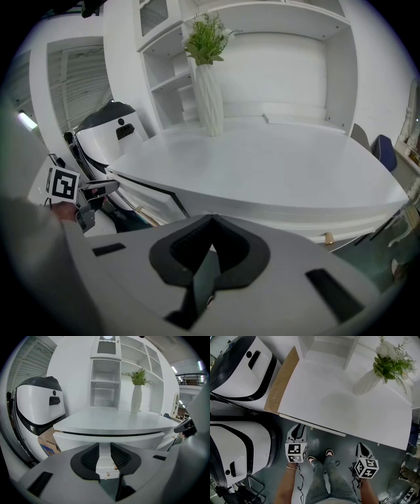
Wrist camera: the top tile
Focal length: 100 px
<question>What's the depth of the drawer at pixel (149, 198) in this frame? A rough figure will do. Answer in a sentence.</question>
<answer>It's roughly 169 millimeters from the lens.</answer>
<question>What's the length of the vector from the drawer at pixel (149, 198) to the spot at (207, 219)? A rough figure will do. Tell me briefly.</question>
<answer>Close to 139 millimeters.</answer>
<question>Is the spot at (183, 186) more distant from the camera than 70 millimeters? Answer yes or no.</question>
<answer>Yes</answer>
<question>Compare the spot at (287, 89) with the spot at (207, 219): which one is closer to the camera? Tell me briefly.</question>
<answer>The spot at (207, 219), it seems.</answer>
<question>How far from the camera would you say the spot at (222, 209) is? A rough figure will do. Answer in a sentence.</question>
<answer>That's 137 millimeters.</answer>
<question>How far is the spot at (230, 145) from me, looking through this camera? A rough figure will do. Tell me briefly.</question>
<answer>About 229 millimeters from the camera.</answer>
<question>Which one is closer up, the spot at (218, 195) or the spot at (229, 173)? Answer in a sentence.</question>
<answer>That's the spot at (218, 195).</answer>
